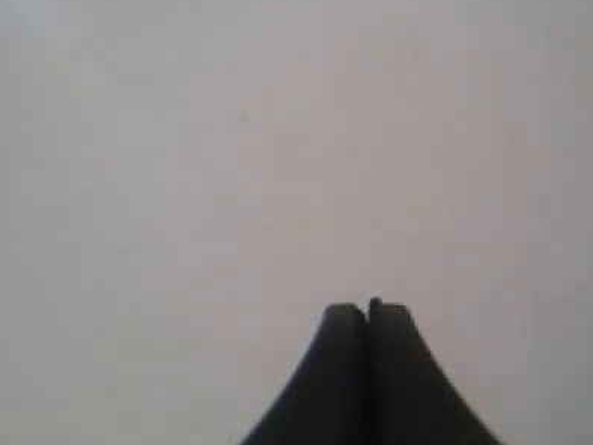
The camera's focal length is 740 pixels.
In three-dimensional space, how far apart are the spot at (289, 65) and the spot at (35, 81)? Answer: ~128 millimetres.
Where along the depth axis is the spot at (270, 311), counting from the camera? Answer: ~272 millimetres.
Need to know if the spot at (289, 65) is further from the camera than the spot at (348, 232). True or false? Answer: True.
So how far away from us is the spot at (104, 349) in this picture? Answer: ~279 millimetres.
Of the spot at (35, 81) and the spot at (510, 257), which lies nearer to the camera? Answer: The spot at (510, 257).
